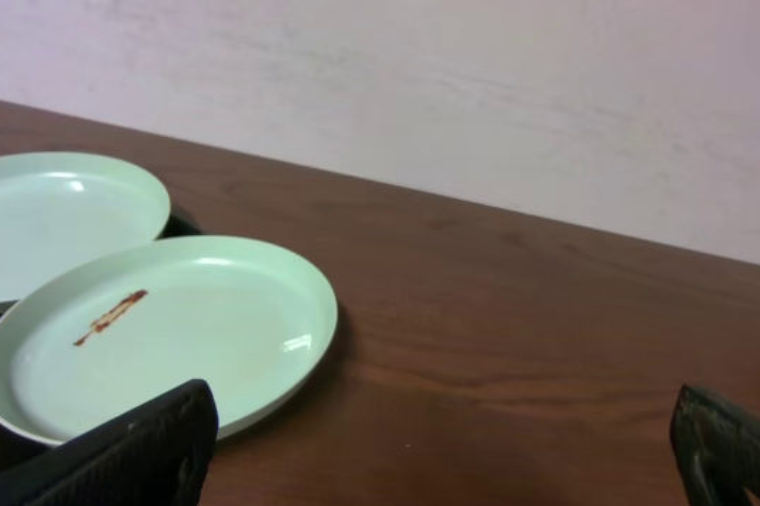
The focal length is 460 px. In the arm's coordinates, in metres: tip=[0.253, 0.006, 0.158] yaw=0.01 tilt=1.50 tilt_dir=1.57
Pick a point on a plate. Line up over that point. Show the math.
Plate: pixel (206, 307)
Where the gripper would land: below the image
Error right in the image ≈ -0.141 m
Error up in the image ≈ 0.192 m
Image right, in the arm's axes = (cos(yaw), sin(yaw)) = (cos(0.01), sin(0.01)) = (1.000, 0.010)
Image up, in the arm's axes = (-sin(yaw), cos(yaw)) = (-0.010, 1.000)
Move = error right × image right + error up × image up = -0.141 × (1.000, 0.010) + 0.192 × (-0.010, 1.000) = (-0.143, 0.191) m
Target = tip + move = (0.253, 0.006) + (-0.143, 0.191) = (0.110, 0.197) m
Distance to move = √((-0.143)² + 0.191²) = 0.239 m
Lined up to begin with (within 0.02 m)? 0.239 ≥ 0.02, so no
